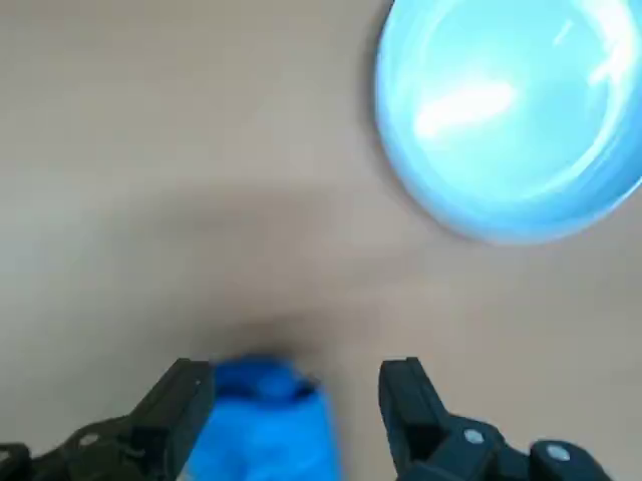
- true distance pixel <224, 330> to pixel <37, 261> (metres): 0.132
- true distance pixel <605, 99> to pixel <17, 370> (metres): 0.443
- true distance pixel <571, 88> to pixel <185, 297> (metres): 0.294
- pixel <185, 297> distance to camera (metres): 0.269
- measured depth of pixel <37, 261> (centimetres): 25.8
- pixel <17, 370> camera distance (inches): 10.7
